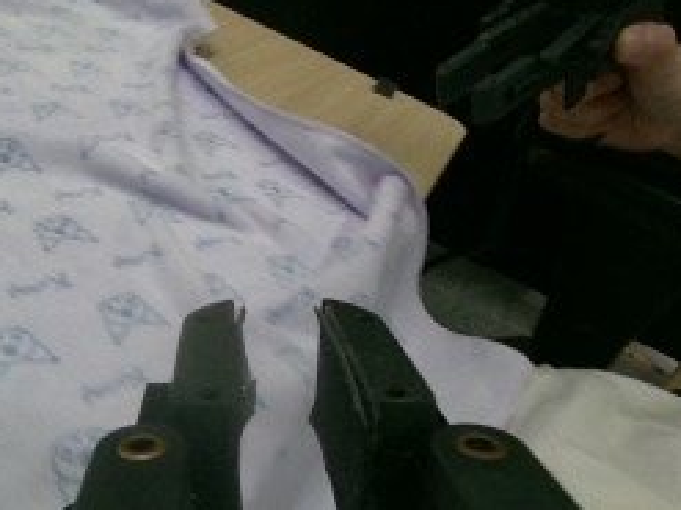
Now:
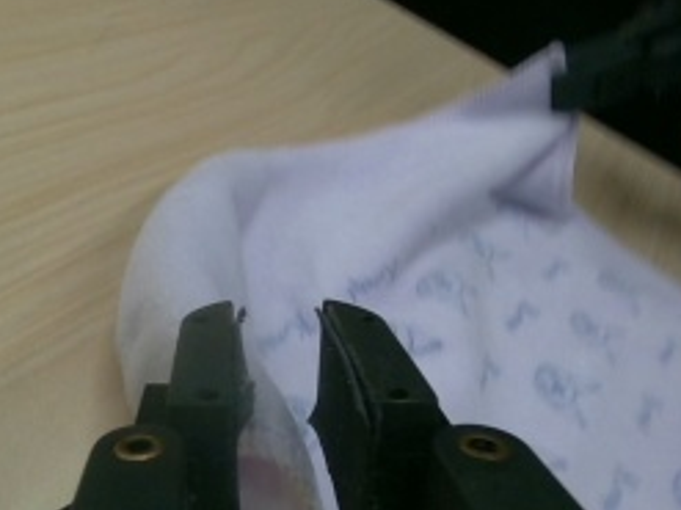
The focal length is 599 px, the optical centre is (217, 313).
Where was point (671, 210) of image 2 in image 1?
[358, 98]
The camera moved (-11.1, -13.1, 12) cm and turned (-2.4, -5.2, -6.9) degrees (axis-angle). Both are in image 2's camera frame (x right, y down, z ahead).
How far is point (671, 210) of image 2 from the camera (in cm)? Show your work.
Same point in image 1: (358, 98)
Lens distortion: small
Without the rotation = (358, 98) rotated by (2.4, 5.2, 6.9) degrees = (447, 86)
Shift in x = 447 − 671 = -224 px
Pixels from centre = 447 − 217 = 230 px
Depth = (focal length × move right − pixels from centre × move ahead) / shift = (599 × (-11.1) − 230 × 12) / (-224) = (-6648.9 − 2760) / (-224) = -9408.9 / (-224) = 42.0 cm
